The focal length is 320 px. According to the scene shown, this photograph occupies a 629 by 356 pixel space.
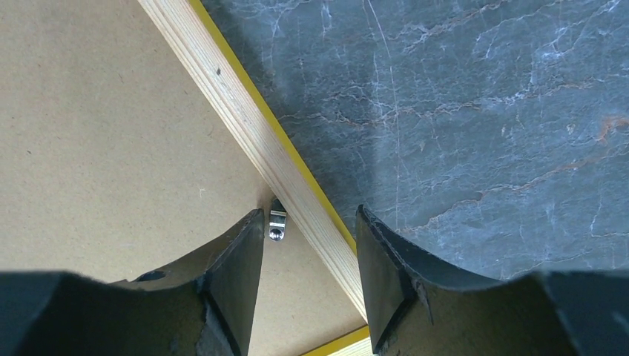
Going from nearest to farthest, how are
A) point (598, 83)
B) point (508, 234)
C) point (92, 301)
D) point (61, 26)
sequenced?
point (92, 301) → point (61, 26) → point (598, 83) → point (508, 234)

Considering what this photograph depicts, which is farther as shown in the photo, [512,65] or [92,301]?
[512,65]

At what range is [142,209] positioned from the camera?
0.153 metres

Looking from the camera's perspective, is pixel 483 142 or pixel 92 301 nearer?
pixel 92 301

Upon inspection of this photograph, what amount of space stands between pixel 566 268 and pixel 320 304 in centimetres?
14.3

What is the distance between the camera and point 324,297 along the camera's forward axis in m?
0.177

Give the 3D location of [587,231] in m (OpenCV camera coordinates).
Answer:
(0.151, 0.029, 0.175)

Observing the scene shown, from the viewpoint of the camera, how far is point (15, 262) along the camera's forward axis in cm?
16.4

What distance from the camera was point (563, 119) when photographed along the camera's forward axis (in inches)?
5.96

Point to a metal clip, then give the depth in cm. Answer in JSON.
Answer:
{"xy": [277, 222], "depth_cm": 15.5}

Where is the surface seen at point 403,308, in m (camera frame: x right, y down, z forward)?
(0.020, 0.029, 0.071)

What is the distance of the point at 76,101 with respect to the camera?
0.443ft

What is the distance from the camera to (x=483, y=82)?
14.4cm

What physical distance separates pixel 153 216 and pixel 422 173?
134 mm

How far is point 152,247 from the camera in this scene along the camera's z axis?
0.529 ft

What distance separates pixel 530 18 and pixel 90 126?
0.195 m

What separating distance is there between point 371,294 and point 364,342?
93 mm

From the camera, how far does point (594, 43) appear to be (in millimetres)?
139
